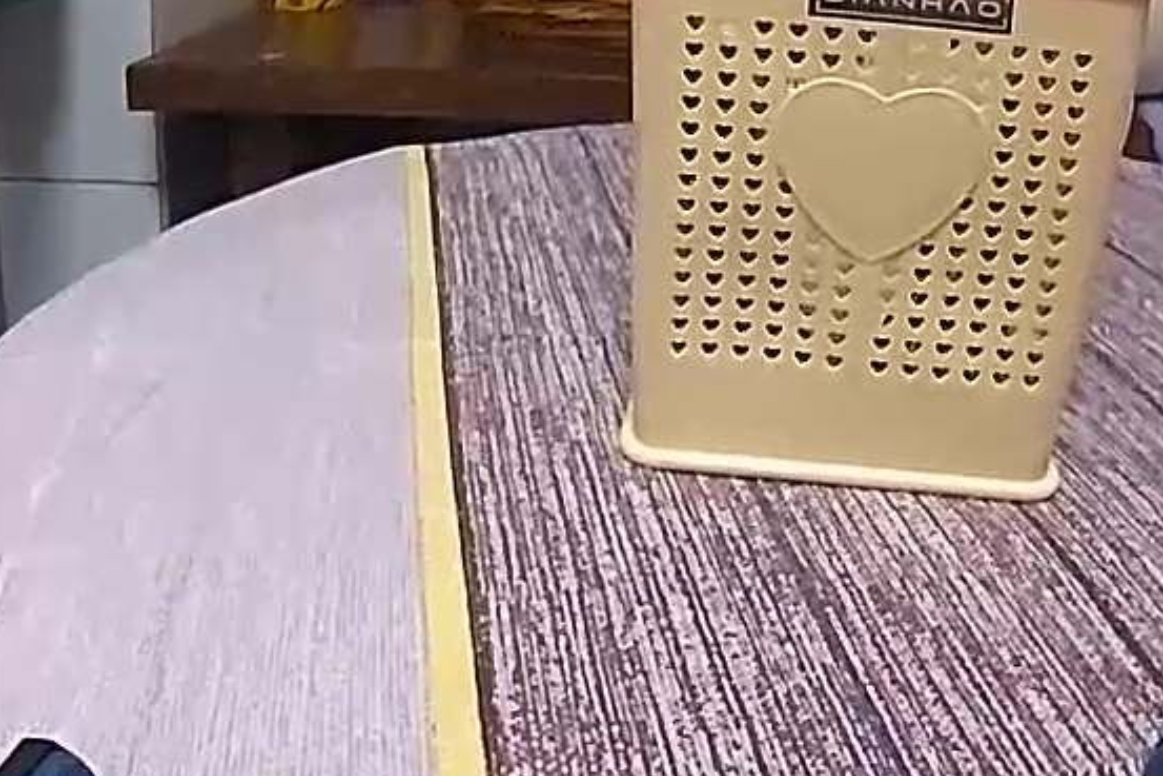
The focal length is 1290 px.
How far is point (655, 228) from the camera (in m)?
0.36
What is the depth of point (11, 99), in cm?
103.0
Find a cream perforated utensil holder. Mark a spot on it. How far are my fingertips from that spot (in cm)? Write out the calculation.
Where the fingertips would meet: pixel (622, 706), depth ≈ 13.1 cm
Cream perforated utensil holder: pixel (878, 146), depth ≈ 33.5 cm
Forward = object depth - fingertip depth = 33.5 - 13.1 = 20.4 cm
Right of the fingertips ≈ 6.8 cm
Down from the fingertips ≈ -9.4 cm
Distance = √(forward² + right² + down²) = √(20.4² + 6.8² + (-9.4)²) = 23.5 cm
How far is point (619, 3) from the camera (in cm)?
95.0
